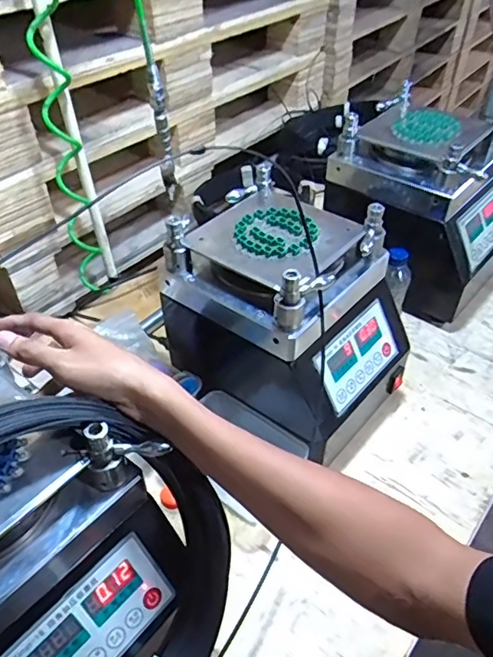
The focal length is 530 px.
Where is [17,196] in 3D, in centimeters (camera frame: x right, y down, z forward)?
(-38.8, -22.0, 91.1)

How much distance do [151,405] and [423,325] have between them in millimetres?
675

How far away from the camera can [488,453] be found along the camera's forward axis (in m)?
0.76

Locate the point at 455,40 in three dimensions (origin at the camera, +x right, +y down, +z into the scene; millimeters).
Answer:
(768, -1053, 2068)

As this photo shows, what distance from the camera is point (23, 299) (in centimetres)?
99.4

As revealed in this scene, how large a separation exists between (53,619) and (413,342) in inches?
28.49

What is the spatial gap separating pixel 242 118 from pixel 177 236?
778mm

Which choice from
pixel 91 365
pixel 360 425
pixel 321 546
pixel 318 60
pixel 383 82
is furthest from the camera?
pixel 383 82

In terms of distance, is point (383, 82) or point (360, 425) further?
point (383, 82)

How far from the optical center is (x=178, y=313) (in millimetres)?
751

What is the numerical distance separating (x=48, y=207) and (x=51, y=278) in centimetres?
14.4

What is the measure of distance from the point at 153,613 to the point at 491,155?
88.1cm

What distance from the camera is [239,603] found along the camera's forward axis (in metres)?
0.57

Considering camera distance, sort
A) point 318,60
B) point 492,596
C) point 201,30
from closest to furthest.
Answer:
1. point 492,596
2. point 201,30
3. point 318,60

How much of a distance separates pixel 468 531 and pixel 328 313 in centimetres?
34.4

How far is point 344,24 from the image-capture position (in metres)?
1.47

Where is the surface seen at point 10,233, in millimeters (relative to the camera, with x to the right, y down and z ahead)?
(-410, -162, 929)

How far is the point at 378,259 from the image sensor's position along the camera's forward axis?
27.87 inches

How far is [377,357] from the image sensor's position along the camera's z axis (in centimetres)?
72.2

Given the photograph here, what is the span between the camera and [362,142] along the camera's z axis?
2.996 ft

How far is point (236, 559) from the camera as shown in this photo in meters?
0.62

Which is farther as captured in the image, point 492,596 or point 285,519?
point 285,519

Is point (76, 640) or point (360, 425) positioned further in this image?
point (360, 425)
